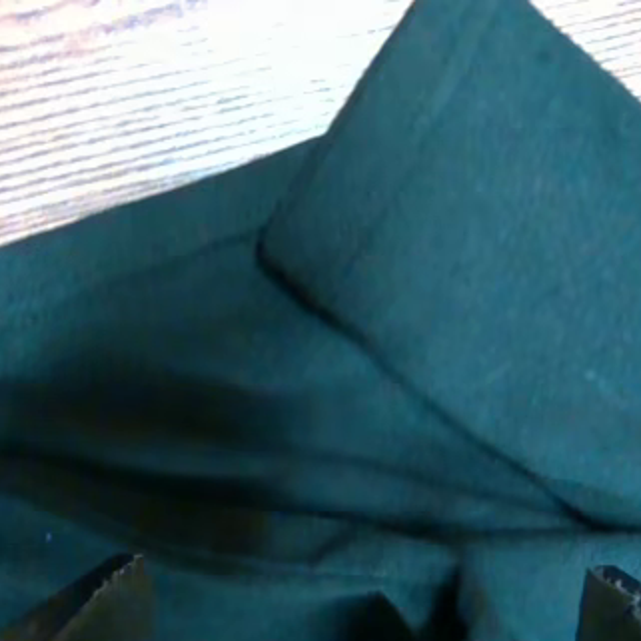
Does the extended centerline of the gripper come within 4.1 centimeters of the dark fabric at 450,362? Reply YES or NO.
YES

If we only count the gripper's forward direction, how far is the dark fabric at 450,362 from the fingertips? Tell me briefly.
7.4 centimeters more.

